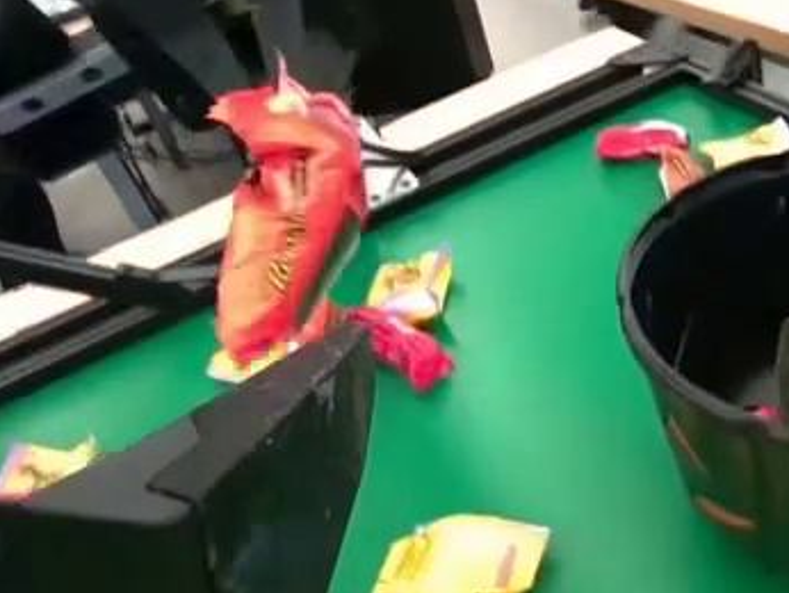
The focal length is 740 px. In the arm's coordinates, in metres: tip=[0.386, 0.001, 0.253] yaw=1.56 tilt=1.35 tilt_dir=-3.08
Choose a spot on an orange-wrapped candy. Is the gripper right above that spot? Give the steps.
Orange-wrapped candy: at (279, 231)
Going straight down, the gripper lands: below the image
Error right in the image ≈ -0.068 m
Error up in the image ≈ 0.065 m
Image right, in the arm's axes = (cos(yaw), sin(yaw)) = (cos(1.56), sin(1.56)) = (0.011, 1.000)
Image up, in the arm's axes = (-sin(yaw), cos(yaw)) = (-1.000, 0.011)
Move = error right * image right + error up * image up = -0.068 * (0.011, 1.000) + 0.065 * (-1.000, 0.011) = (-0.066, -0.067) m
New position = tip + move = (0.386, 0.001) + (-0.066, -0.067) = (0.320, -0.066) m
Distance to move = sqrt((-0.066)^2 + (-0.067)^2) = 0.094 m
Lined up (within 0.02 m)? 0.094 >= 0.02, so no
